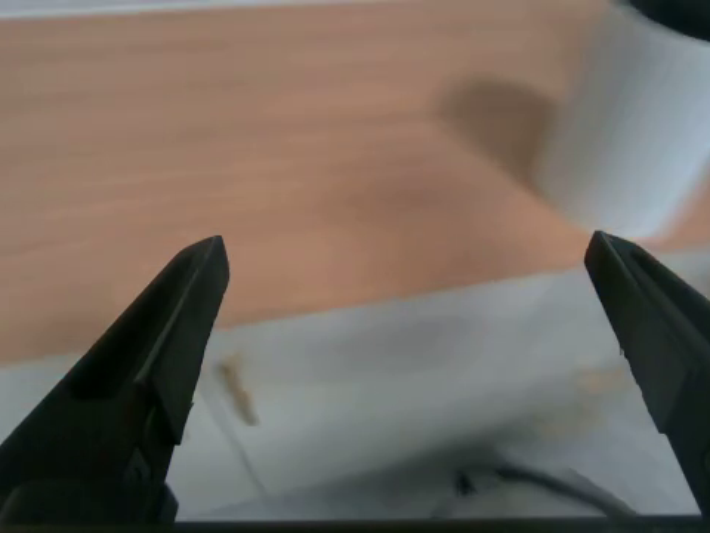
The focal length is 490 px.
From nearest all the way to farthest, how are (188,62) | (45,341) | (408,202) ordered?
(45,341) → (408,202) → (188,62)

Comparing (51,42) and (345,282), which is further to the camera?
(51,42)

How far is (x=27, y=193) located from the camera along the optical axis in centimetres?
49.8

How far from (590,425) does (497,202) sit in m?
0.91

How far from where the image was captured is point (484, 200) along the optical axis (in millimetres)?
506

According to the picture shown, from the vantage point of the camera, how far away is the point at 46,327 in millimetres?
403

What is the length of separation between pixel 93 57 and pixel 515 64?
22.88 inches

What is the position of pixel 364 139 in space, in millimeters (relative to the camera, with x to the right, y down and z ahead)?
(12, -148, 564)

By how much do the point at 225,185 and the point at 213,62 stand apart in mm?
247

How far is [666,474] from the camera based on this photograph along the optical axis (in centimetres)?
111.0

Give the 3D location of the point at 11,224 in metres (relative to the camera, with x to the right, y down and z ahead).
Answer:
(-0.329, -0.040, 0.471)

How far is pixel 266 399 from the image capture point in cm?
58.3

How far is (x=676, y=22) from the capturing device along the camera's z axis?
13.70 inches

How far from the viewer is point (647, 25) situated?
351 millimetres

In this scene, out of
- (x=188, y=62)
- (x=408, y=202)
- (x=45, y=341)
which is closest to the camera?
(x=45, y=341)

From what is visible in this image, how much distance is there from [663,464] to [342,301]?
112.2cm

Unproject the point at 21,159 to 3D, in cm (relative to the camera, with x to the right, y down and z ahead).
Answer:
(-35.8, -11.5, 52.9)

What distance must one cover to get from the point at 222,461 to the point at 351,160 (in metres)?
0.53

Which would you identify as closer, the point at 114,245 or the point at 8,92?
the point at 114,245

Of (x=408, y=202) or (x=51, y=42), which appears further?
(x=51, y=42)

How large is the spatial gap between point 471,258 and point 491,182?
0.11m

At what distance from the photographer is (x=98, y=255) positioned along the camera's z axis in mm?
450

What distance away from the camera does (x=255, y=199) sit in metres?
0.50
